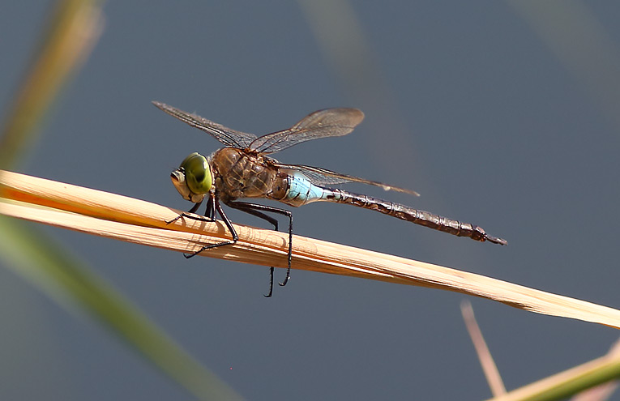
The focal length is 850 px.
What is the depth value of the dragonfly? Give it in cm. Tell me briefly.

In this image, the depth of the dragonfly is roughly 17.5 cm.

